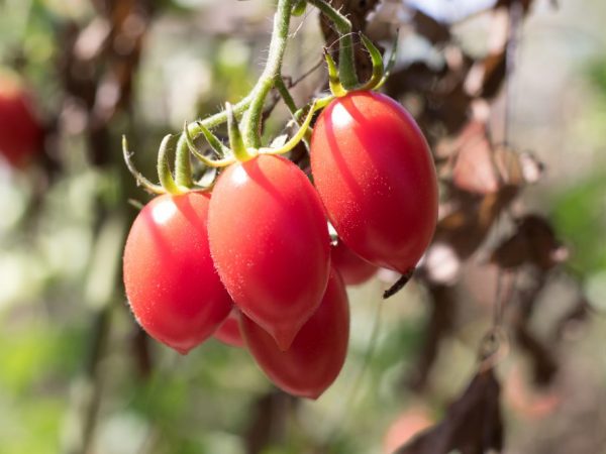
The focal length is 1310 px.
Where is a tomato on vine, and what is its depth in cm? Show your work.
Pixel: (271, 243)
Opposite edges: (253, 158), (289, 344)
Span in the image = √((289 - 253)² + (344 - 158)²) = 189 px
Actual span ≈ 4.9 cm
Depth = focal length · actual span / span in the image = 1310 · 4.9 / 189 = 34.0 cm
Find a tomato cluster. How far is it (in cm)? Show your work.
Pixel: (285, 242)
Opposite edges: (148, 333), (427, 148)
Span in the image = √((427 - 148)² + (333 - 148)²) = 335 px
Actual span ≈ 8.7 cm
Depth = focal length · actual span / span in the image = 1310 · 8.7 / 335 = 34.0 cm
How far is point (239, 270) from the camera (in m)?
0.338
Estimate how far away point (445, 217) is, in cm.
48.7
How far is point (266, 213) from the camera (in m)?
0.338
